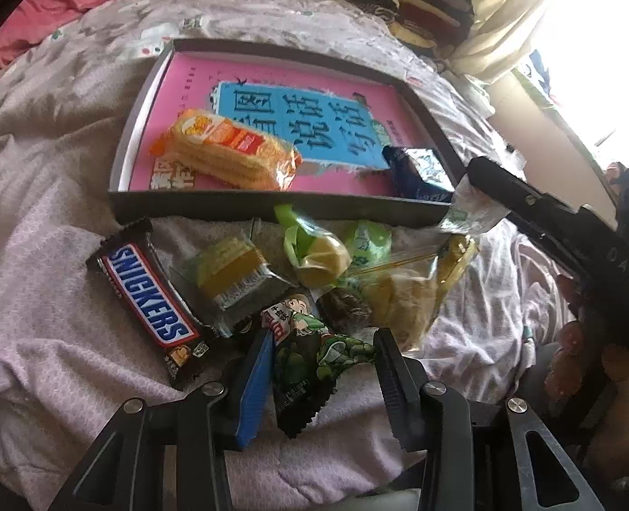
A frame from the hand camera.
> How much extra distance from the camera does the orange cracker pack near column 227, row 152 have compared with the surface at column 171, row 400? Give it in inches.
2.4 inches.
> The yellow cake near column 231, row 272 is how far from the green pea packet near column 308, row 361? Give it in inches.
2.3 inches.
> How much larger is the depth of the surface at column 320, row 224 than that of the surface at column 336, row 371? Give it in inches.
3.0 inches.
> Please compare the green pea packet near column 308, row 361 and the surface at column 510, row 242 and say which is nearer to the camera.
The green pea packet near column 308, row 361.
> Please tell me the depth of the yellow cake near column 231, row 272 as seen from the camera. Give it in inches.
5.3 inches.
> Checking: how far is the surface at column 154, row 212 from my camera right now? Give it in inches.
5.3 inches.
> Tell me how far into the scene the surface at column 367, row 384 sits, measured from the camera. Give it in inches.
5.4 inches.
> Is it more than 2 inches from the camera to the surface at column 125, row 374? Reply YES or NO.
YES.
